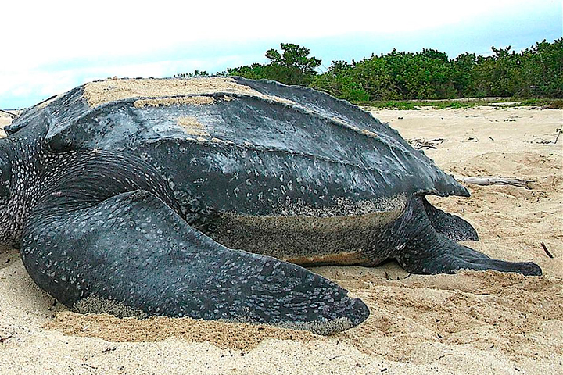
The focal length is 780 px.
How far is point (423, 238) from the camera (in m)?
2.34
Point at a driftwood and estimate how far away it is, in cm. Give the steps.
Position in the image: (496, 181)
Opposite edges: (457, 180), (534, 181)
Size in the image = sqrt((534 - 457)**2 + (181 - 180)**2) = 77 px
Physical size ~ 32.9 cm
Distance from the camera = focal length * physical size / size in the image = 780 * 32.9 / 77 = 333.3 cm
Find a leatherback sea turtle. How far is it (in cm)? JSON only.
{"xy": [199, 199], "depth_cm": 202.1}
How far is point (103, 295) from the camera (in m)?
1.77
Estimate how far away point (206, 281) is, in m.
1.75
